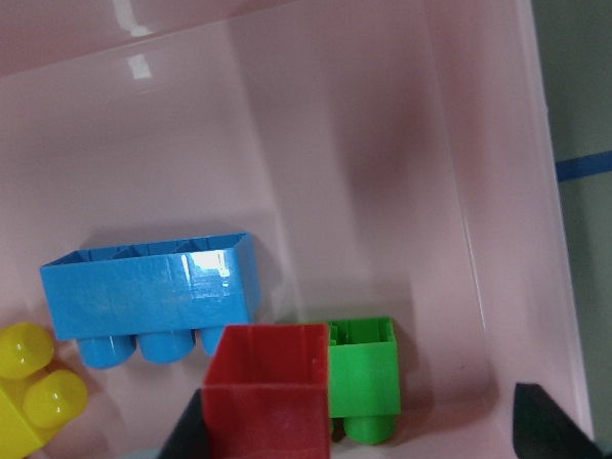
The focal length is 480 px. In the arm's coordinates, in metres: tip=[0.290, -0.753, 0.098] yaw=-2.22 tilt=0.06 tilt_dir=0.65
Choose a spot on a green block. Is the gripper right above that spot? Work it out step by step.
Green block: pixel (363, 358)
Going straight down, the gripper lands at: (363, 316)
Error right in the picture ≈ 0.000 m
Error up in the picture ≈ -0.011 m
Picture right, in the arm's axes = (cos(yaw), sin(yaw)) = (cos(-2.22), sin(-2.22)) = (-0.605, -0.797)
Picture up, in the arm's axes = (-sin(yaw), cos(yaw)) = (0.797, -0.605)
Move = error right · picture right + error up · picture up = 0.000 · (-0.605, -0.797) + (-0.011) · (0.797, -0.605) = (-0.009, 0.007) m
New position = tip + move = (0.290, -0.753) + (-0.009, 0.007) = (0.281, -0.746) m
Distance to move = √((-0.009)² + 0.007²) = 0.011 m
Lined up (within 0.02 m)? 0.011 < 0.02, so yes
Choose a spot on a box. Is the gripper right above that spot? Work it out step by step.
Box: pixel (350, 121)
Going straight down, the gripper lands at: (363, 316)
Error right in the picture ≈ -0.005 m
Error up in the picture ≈ 0.101 m
Picture right, in the arm's axes = (cos(yaw), sin(yaw)) = (cos(-2.22), sin(-2.22)) = (-0.605, -0.797)
Picture up, in the arm's axes = (-sin(yaw), cos(yaw)) = (0.797, -0.605)
Move = error right · picture right + error up · picture up = -0.005 · (-0.605, -0.797) + 0.101 · (0.797, -0.605) = (0.084, -0.057) m
New position = tip + move = (0.290, -0.753) + (0.084, -0.057) = (0.374, -0.810) m
Distance to move = √(0.084² + (-0.057)²) = 0.102 m
Lined up (within 0.02 m)? 0.102 ≥ 0.02, so no
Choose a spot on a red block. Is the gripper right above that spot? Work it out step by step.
Red block: pixel (292, 429)
Going straight down, the gripper lands at: (363, 316)
Error right in the picture ≈ -0.020 m
Error up in the picture ≈ 0.005 m (measured in the arm's xy plane; from this camera angle, the point appears below the landing spot)
Picture right, in the arm's axes = (cos(yaw), sin(yaw)) = (cos(-2.22), sin(-2.22)) = (-0.605, -0.797)
Picture up, in the arm's axes = (-sin(yaw), cos(yaw)) = (0.797, -0.605)
Move = error right · picture right + error up · picture up = -0.020 · (-0.605, -0.797) + 0.005 · (0.797, -0.605) = (0.016, 0.013) m
New position = tip + move = (0.290, -0.753) + (0.016, 0.013) = (0.306, -0.740) m
Distance to move = √(0.016² + 0.013²) = 0.021 m
Lined up (within 0.02 m)? 0.021 ≥ 0.02, so no
